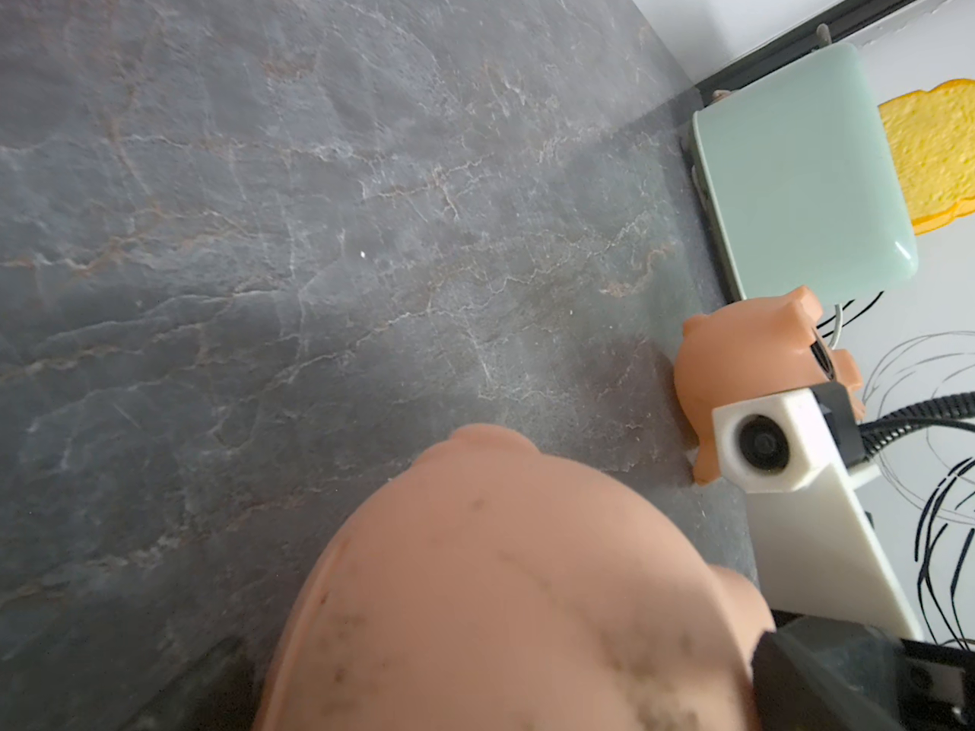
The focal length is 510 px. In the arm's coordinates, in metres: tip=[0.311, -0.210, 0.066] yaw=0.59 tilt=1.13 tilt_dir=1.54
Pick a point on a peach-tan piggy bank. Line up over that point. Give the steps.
Peach-tan piggy bank: at (516, 650)
Going straight down, the gripper lands at: (499, 642)
Gap right in the picture ≈ -0.016 m, after correcting for the viewing angle (in raw pixels, the point is right of the landing spot)
Gap up in the picture ≈ 0.002 m
Picture right, in the arm's axes = (cos(yaw), sin(yaw)) = (cos(0.59), sin(0.59)) = (0.831, 0.556)
Picture up, in the arm's axes = (-sin(yaw), cos(yaw)) = (-0.556, 0.831)
Move = gap right · picture right + gap up · picture up = -0.016 · (0.831, 0.556) + 0.002 · (-0.556, 0.831) = (-0.014, -0.007) m
Target = tip + move = (0.311, -0.210) + (-0.014, -0.007) = (0.297, -0.217) m
Distance to move = √((-0.014)² + (-0.007)²) = 0.016 m
Lined up before moving (within 0.02 m)? 0.016 < 0.02, so yes
